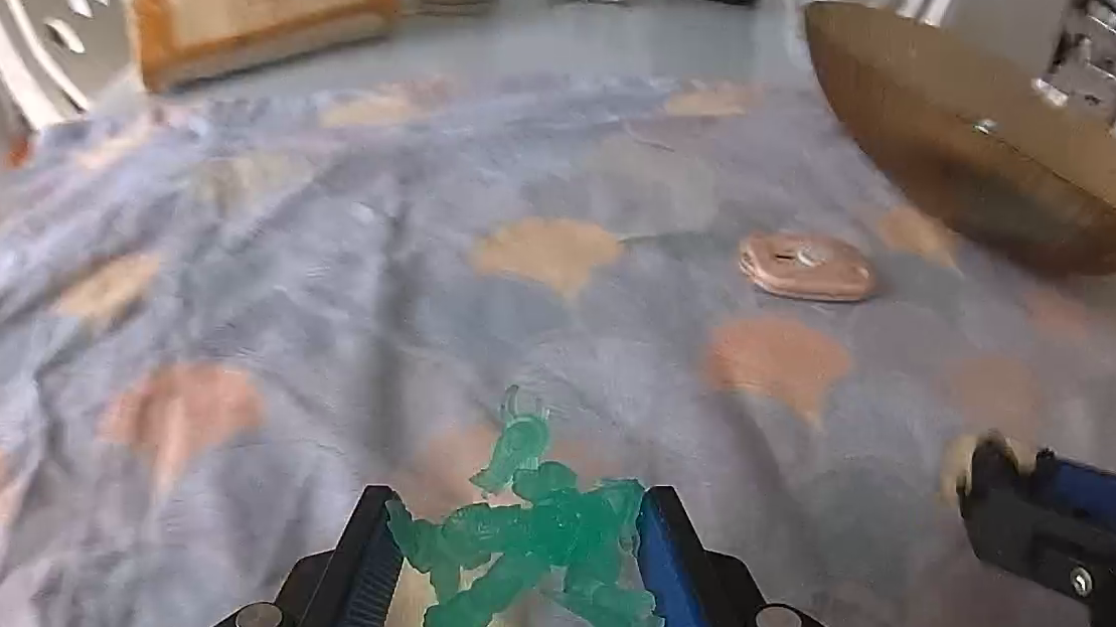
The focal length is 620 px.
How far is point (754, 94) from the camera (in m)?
0.36
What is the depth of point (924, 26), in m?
0.34
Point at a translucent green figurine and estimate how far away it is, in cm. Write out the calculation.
Location: (563, 531)
Endpoints: (428, 575), (641, 486)
Apparent size = sqrt((641 - 428)**2 + (575 - 486)**2) = 231 px
Actual size ~ 4.0 cm
Depth = focal length * actual size / apparent size = 620 * 4.0 / 231 = 10.7 cm
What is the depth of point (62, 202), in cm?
24.7
